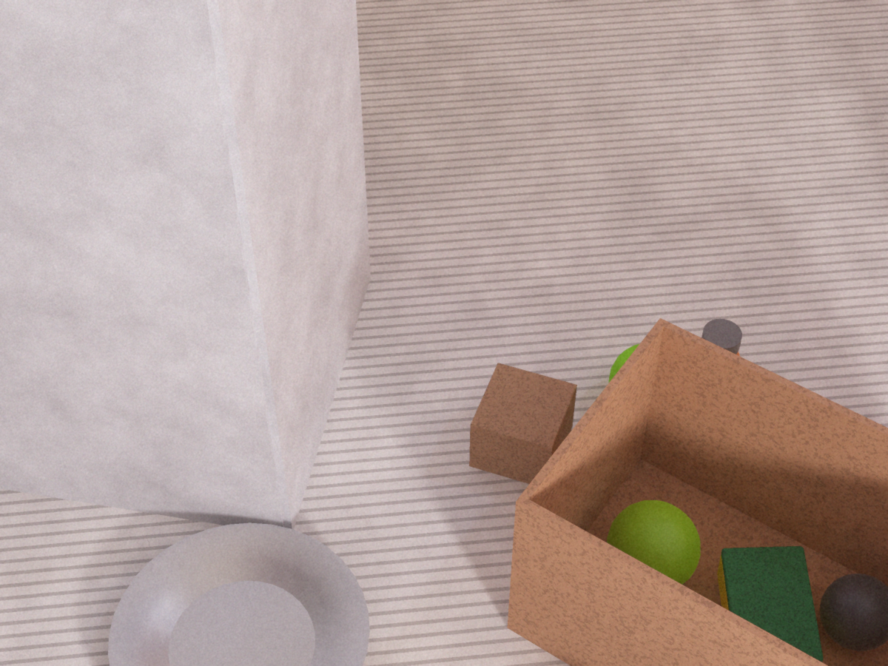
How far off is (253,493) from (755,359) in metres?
0.46

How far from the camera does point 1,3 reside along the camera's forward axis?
80.3 centimetres

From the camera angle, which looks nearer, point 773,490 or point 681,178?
point 773,490

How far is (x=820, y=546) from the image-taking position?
114.5cm

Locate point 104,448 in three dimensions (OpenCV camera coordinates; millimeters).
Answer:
(-260, 88, 1119)

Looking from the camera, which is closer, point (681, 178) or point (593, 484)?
point (593, 484)

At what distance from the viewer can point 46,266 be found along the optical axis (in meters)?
0.97

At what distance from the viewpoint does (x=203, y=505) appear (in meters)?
1.15

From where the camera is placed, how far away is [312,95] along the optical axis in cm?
102.0

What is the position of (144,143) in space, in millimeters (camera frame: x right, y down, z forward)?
(-177, -112, 863)

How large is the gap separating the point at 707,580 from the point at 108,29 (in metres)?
0.62

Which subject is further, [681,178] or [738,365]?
[681,178]

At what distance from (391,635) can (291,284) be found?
0.28 meters

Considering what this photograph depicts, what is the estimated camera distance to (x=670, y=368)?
111.1cm

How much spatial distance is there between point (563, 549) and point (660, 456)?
232 millimetres

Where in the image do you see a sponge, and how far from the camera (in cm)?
(772, 593), 107.5 cm

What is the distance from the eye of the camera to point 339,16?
1.07 metres

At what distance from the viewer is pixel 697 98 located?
151.6cm
